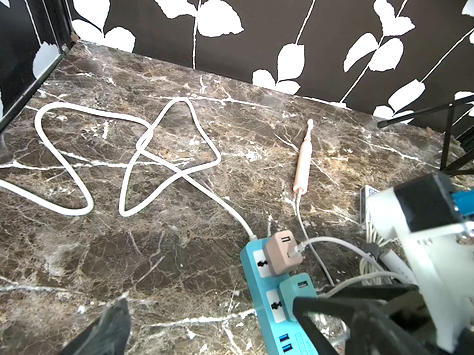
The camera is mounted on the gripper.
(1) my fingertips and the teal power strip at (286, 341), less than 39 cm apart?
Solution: yes
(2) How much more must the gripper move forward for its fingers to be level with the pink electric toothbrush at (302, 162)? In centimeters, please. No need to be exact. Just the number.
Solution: 36
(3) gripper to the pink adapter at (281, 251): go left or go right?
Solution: right
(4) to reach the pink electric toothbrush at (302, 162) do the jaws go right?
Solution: yes
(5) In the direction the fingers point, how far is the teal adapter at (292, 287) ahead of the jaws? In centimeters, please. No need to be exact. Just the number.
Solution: 11
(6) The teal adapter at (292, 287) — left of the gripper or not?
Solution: no
